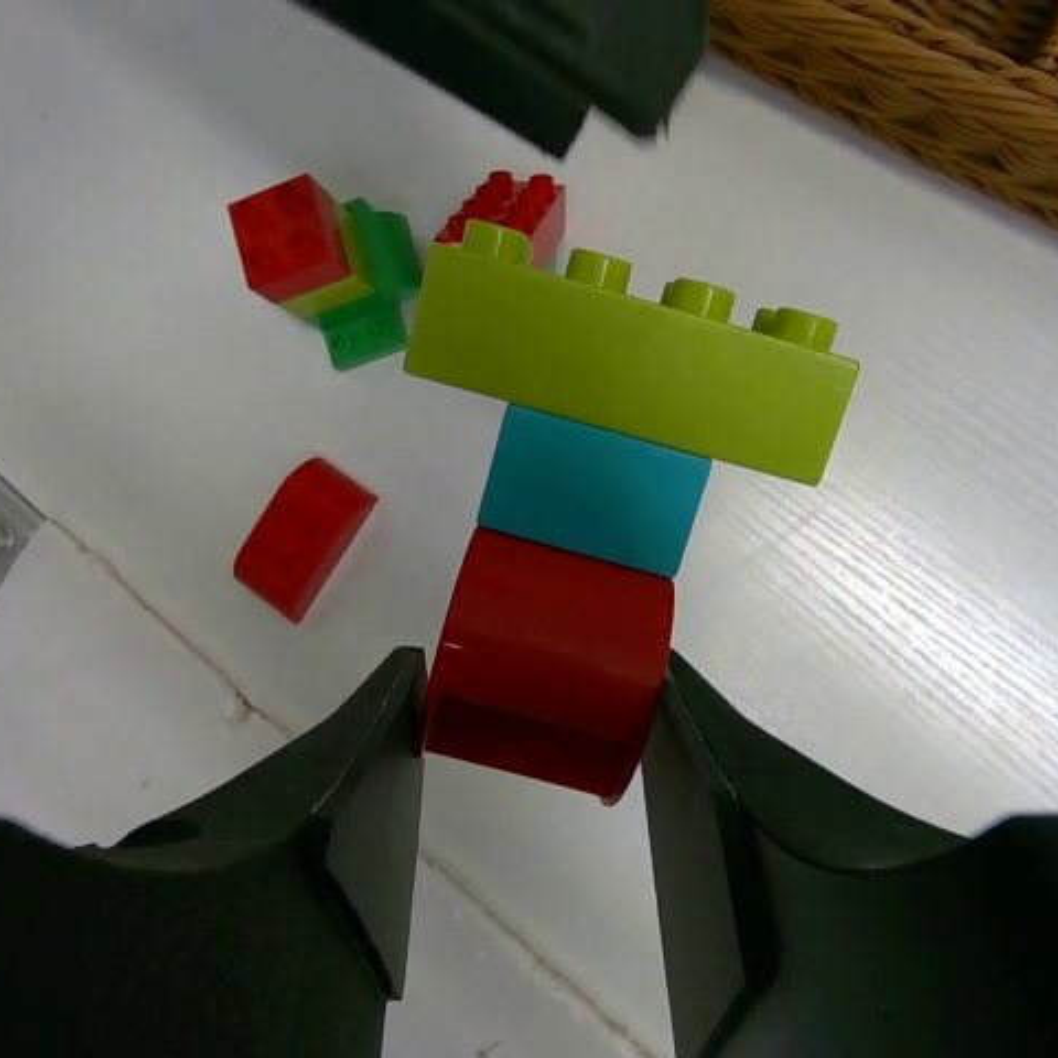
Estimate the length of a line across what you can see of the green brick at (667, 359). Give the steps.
Real size: about 6.3 cm
Opposite edges: (421, 291), (844, 408)
Size in pixels = sqrt((844 - 421)^2 + (408 - 291)^2) = 439 px
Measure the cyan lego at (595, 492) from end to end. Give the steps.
Real size: about 3.1 cm
Opposite edges: (493, 464), (693, 519)
Size in pixels = sqrt((693 - 493)^2 + (519 - 464)^2) = 207 px
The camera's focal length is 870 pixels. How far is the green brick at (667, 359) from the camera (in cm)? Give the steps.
Distance from the camera = focal length * real size / size in pixels = 870 * 6.3 / 439 = 12.5 cm
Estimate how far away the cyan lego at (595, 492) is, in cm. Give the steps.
Distance from the camera = focal length * real size / size in pixels = 870 * 3.1 / 207 = 13.0 cm
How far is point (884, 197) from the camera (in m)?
0.320
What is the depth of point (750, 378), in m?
0.123
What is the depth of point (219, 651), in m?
0.367
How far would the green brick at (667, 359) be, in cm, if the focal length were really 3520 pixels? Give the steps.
Distance from the camera = focal length * real size / size in pixels = 3520 * 6.3 / 439 = 50.5 cm
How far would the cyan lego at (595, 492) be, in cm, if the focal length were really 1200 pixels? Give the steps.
Distance from the camera = focal length * real size / size in pixels = 1200 * 3.1 / 207 = 18.0 cm
